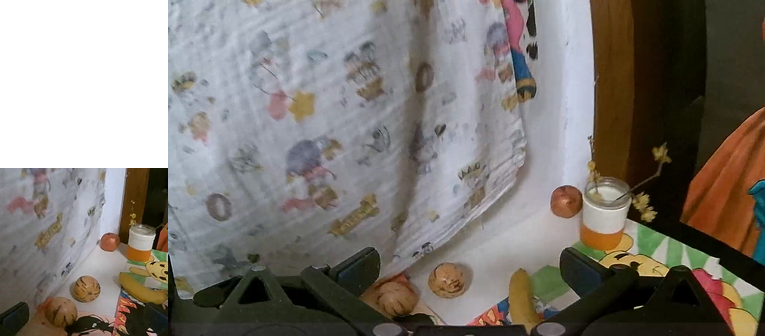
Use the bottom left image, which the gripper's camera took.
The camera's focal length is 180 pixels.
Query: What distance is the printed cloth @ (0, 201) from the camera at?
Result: 13.5cm.
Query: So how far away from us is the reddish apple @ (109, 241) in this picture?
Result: 58.0cm.
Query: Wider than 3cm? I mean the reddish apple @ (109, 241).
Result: Yes.
